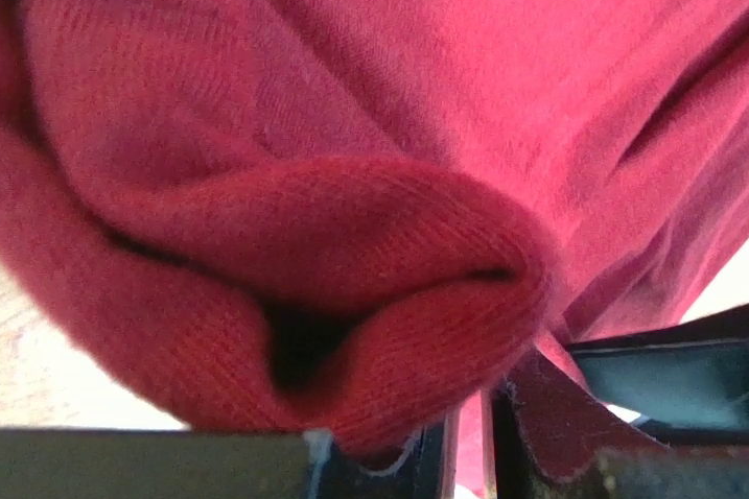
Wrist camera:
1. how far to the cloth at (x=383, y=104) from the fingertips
Looks like 5.6 centimeters.
